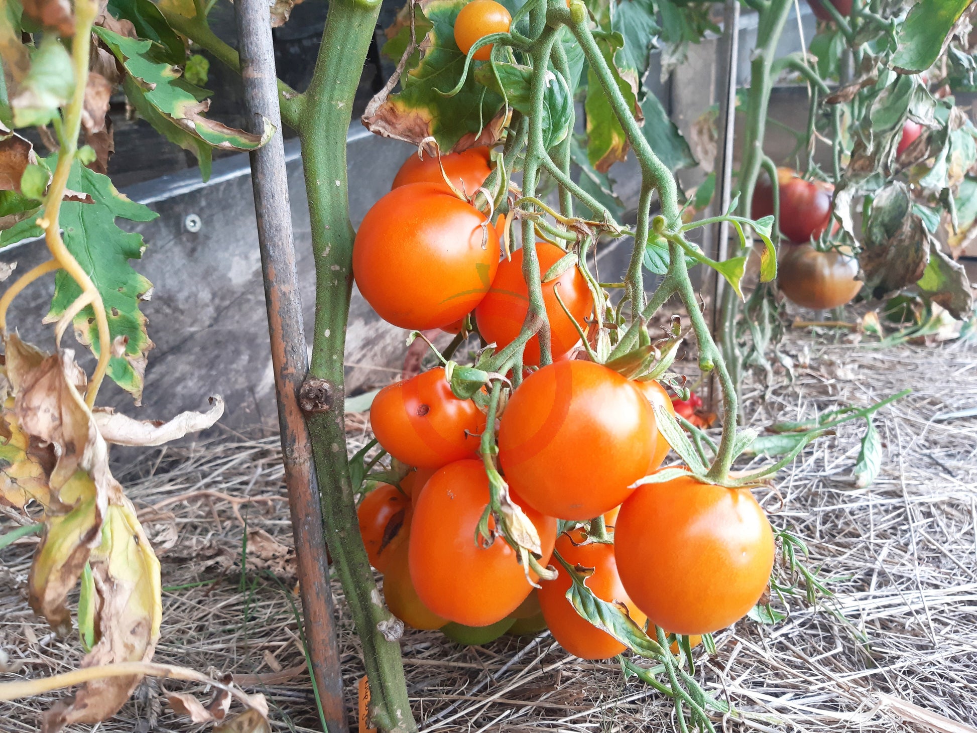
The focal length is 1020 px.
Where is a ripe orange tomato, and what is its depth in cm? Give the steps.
Location: (457, 552)
Edge pixels: (444, 468), (488, 622)
Span in pixels = √((488 − 444)² + (622 − 468)²) = 160 px
Actual span ≈ 6.8 cm
Distance = focal length × actual span / span in pixels = 1020 × 6.8 / 160 = 43.4 cm
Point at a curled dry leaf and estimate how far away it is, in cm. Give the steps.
Location: (154, 428)
Edge pixels: (99, 431), (220, 417)
Span in pixels = √((220 − 99)² + (431 − 417)²) = 122 px
Actual span ≈ 4.6 cm
Distance = focal length × actual span / span in pixels = 1020 × 4.6 / 122 = 38.5 cm
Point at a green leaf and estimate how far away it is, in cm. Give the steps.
Location: (175, 102)
Edge pixels: (95, 31), (255, 148)
Span in pixels = √((255 − 95)² + (148 − 31)²) = 198 px
Actual span ≈ 8.5 cm
Distance = focal length × actual span / span in pixels = 1020 × 8.5 / 198 = 43.8 cm
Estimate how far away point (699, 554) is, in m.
0.407
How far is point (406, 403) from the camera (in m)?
0.456
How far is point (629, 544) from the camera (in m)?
0.425
